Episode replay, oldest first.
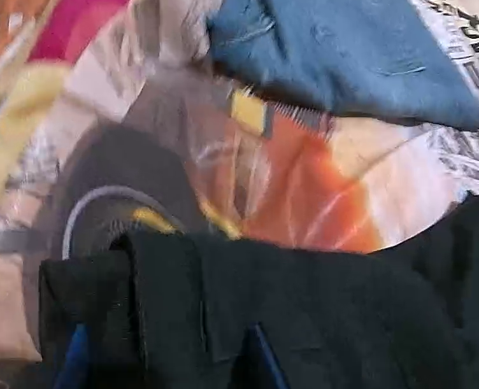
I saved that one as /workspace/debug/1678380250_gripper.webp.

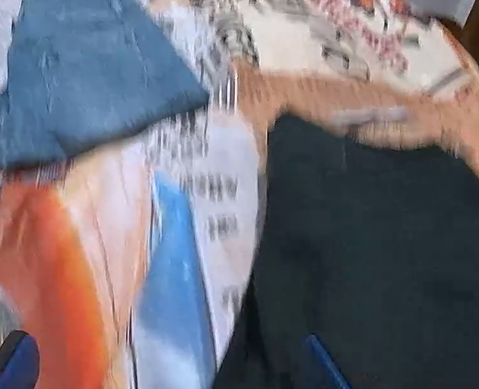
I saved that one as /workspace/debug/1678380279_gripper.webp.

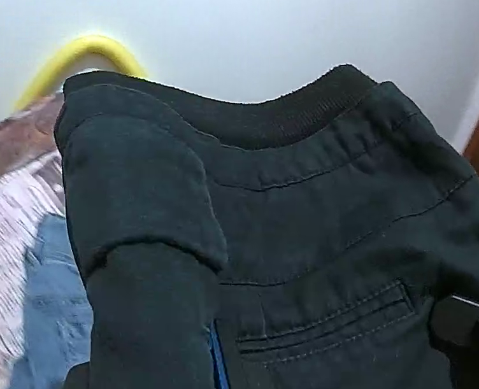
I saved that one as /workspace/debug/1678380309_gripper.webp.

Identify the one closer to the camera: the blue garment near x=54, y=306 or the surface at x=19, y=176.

blue garment near x=54, y=306

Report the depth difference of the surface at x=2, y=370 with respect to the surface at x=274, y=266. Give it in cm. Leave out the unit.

14.3

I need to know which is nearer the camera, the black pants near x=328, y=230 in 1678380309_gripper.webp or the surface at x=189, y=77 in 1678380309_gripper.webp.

black pants near x=328, y=230 in 1678380309_gripper.webp

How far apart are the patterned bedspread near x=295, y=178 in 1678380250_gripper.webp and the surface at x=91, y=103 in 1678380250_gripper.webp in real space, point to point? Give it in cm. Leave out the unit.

11.5

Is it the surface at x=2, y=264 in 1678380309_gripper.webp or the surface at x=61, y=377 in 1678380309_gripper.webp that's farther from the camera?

surface at x=2, y=264 in 1678380309_gripper.webp

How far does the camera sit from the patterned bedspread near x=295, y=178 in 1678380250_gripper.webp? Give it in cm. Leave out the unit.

21.2

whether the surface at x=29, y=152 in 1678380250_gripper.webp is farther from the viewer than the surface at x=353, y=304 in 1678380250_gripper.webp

Nope.

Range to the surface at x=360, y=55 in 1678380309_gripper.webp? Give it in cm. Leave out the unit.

162.1

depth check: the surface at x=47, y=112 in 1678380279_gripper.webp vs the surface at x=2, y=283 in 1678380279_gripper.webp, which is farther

surface at x=47, y=112 in 1678380279_gripper.webp

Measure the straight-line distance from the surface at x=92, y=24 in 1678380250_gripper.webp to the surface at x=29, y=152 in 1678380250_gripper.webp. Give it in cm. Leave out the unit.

9.4

